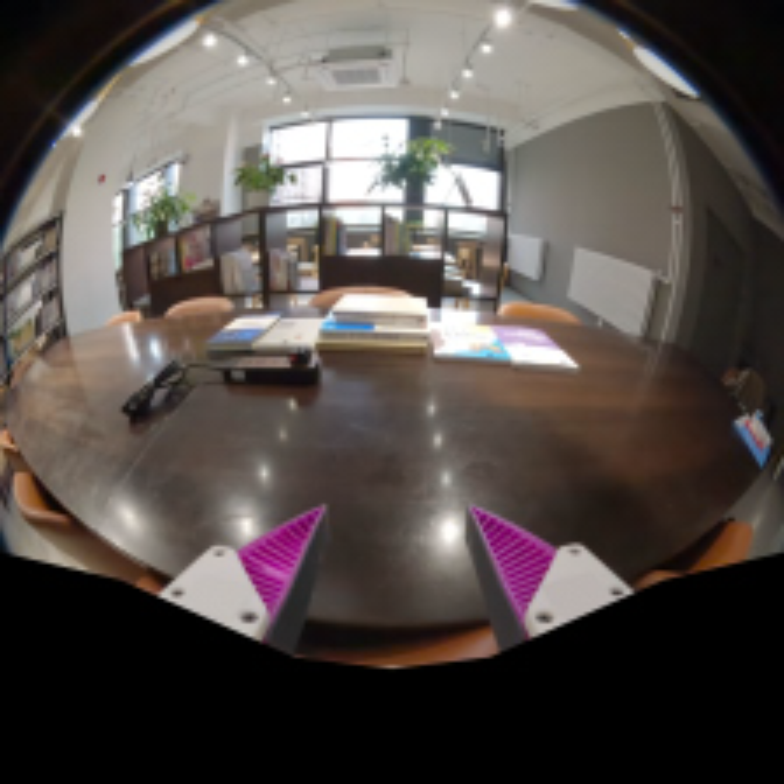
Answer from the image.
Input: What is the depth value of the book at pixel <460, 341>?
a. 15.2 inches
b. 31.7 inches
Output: b
